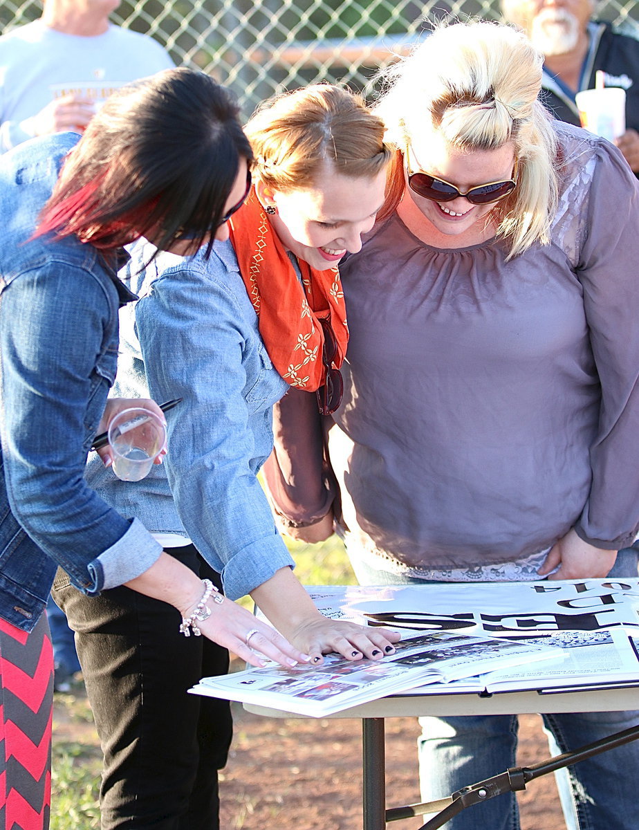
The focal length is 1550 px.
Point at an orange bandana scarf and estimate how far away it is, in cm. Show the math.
Position in the image: (289, 299)
Edges: (244, 203), (323, 381)
Apparent size = sqrt((323 - 244)**2 + (381 - 203)**2) = 195 px
True size ~ 26.6 cm
Depth = focal length * true size / apparent size = 1550 * 26.6 / 195 = 211.4 cm
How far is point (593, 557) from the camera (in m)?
2.356
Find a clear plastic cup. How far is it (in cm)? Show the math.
Position in the image: (135, 443)
Edges: (128, 481), (141, 407)
Apparent size = sqrt((141 - 128)**2 + (481 - 407)**2) = 75 px
True size ~ 9.6 cm
Depth = focal length * true size / apparent size = 1550 * 9.6 / 75 = 198.4 cm
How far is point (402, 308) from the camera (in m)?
2.276
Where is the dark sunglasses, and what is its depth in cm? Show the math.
Position in the image: (452, 191)
Edges: (408, 181), (510, 192)
Apparent size = sqrt((510 - 408)**2 + (192 - 181)**2) = 103 px
True size ~ 14.3 cm
Depth = focal length * true size / apparent size = 1550 * 14.3 / 103 = 215.2 cm
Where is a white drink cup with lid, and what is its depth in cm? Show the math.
Position in the image: (602, 111)
Edges: (586, 90), (619, 134)
Apparent size = sqrt((619 - 586)**2 + (134 - 90)**2) = 55 px
True size ~ 10.6 cm
Depth = focal length * true size / apparent size = 1550 * 10.6 / 55 = 298.7 cm
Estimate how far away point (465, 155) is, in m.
2.143
